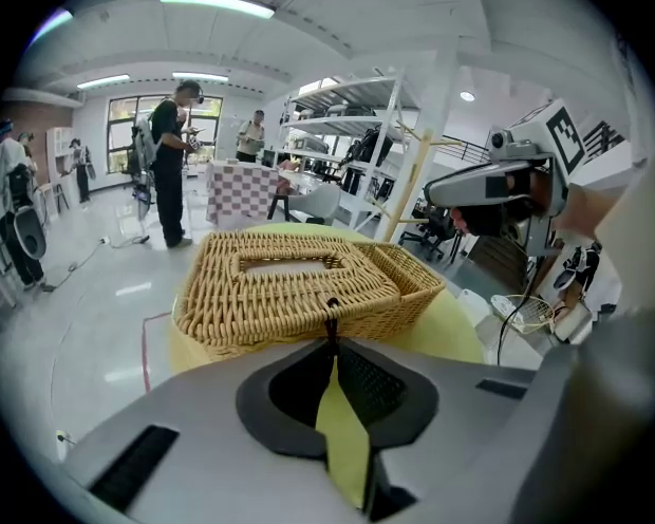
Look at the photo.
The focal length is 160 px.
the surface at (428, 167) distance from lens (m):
1.4
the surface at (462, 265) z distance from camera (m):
2.0
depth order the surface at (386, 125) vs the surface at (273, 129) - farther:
surface at (273, 129)
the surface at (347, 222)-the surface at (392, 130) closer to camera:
surface at (392, 130)
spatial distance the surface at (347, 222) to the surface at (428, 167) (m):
1.4
